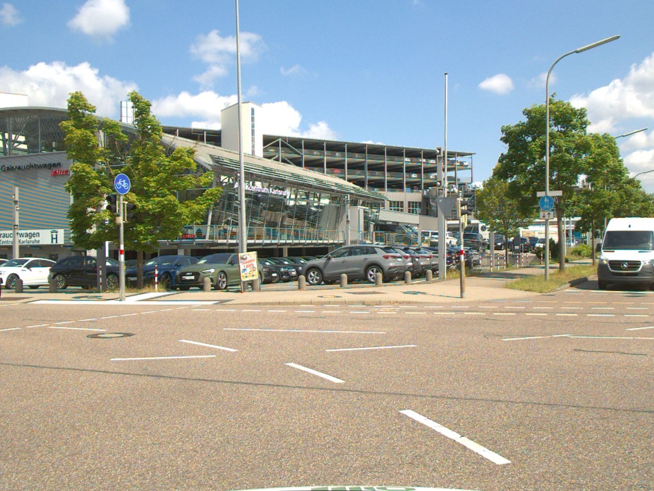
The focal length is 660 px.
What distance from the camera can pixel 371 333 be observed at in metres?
12.3

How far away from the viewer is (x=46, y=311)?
17922 mm

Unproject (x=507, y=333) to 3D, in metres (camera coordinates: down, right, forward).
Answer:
(1.51, 3.26, 11.92)

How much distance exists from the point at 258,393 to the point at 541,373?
346cm

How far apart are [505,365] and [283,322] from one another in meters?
6.49

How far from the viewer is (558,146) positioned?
94.4 feet

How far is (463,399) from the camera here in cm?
668

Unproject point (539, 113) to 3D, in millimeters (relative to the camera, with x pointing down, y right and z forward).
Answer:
(-5683, 9591, 29695)

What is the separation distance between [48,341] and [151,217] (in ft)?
43.3

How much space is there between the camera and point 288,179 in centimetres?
5352

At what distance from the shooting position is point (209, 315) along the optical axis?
16112 mm

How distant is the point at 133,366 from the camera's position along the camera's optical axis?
891 centimetres

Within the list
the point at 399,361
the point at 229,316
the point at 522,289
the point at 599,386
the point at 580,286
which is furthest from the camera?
the point at 580,286

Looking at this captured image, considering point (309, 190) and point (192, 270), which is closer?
point (192, 270)

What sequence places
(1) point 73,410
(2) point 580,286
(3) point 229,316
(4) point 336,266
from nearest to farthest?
(1) point 73,410
(3) point 229,316
(2) point 580,286
(4) point 336,266

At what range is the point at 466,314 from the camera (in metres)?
15.7

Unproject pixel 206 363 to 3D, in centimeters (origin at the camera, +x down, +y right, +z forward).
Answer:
(155, -166, 911)

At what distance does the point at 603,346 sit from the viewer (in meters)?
10.1

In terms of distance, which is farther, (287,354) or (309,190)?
(309,190)

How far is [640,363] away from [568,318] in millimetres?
5397

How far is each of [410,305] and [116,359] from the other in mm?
10359

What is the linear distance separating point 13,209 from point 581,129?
33.7 meters

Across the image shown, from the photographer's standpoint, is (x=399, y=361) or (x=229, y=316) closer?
(x=399, y=361)
